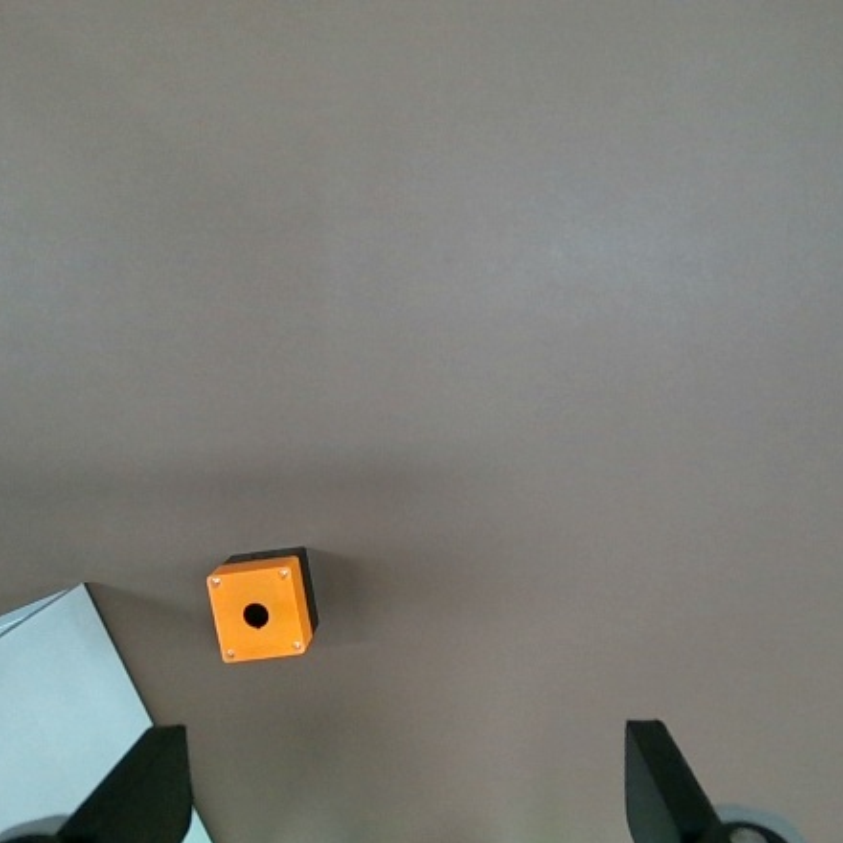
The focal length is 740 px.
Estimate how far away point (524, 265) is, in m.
0.625
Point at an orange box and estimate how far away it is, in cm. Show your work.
Position in the image: (263, 602)
Endpoints: (214, 614), (312, 598)
Apparent size = √((312 − 214)² + (614 − 598)²) = 99 px
Actual size ≈ 8.2 cm
Depth = focal length × actual size / apparent size = 740 × 8.2 / 99 = 61.3 cm
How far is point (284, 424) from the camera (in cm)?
65.4
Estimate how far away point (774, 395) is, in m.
0.638
